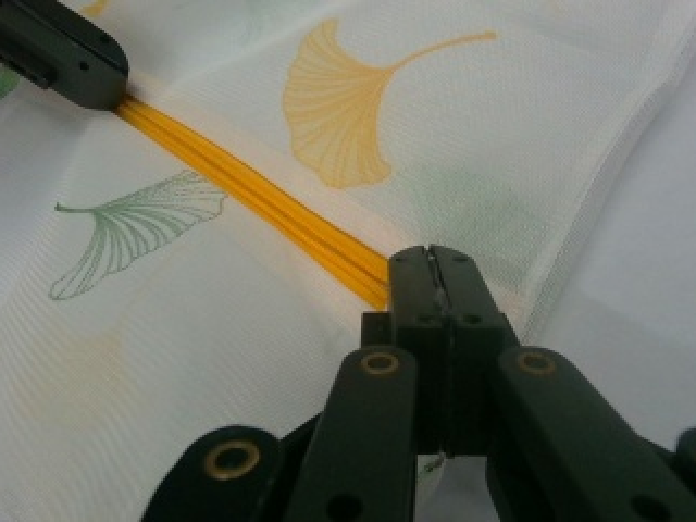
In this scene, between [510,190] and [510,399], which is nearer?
[510,399]

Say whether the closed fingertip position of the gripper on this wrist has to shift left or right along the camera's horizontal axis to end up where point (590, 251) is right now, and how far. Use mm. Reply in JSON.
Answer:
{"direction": "right", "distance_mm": 36}

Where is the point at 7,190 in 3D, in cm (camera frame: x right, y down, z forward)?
(-12.0, -2.5, 17.8)

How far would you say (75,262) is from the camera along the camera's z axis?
5.76 inches

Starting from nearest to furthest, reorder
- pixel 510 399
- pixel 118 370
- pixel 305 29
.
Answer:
1. pixel 510 399
2. pixel 118 370
3. pixel 305 29

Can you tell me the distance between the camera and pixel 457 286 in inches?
3.10

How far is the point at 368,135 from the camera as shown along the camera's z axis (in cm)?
12.2

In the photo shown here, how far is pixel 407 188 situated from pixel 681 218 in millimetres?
61

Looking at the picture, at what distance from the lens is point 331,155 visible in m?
0.125

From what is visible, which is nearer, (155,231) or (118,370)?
(118,370)

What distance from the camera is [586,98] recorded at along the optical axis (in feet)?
0.396

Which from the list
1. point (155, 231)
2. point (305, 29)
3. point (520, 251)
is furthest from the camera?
point (305, 29)

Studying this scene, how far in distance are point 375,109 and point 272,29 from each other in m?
0.068

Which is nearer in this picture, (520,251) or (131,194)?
(520,251)

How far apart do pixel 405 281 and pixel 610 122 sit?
3.03 inches

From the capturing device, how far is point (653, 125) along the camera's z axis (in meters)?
0.109

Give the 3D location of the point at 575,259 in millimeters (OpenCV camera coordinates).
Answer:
(48, 0, 96)

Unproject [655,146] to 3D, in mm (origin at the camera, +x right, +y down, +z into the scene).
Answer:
(74, -27, 106)

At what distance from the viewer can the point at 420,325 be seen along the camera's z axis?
0.071m

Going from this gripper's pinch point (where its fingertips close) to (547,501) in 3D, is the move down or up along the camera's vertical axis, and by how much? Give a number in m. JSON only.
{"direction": "down", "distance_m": 0.022}

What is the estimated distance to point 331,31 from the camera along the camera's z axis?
0.514 feet

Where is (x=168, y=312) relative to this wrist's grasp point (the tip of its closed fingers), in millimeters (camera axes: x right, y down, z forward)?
(-63, 6, 10)

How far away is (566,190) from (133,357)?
107mm

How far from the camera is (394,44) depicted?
14.4 centimetres

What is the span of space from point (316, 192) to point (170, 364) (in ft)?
0.176

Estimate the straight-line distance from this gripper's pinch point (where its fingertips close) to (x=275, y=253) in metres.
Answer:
0.038

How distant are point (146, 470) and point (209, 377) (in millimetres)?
22
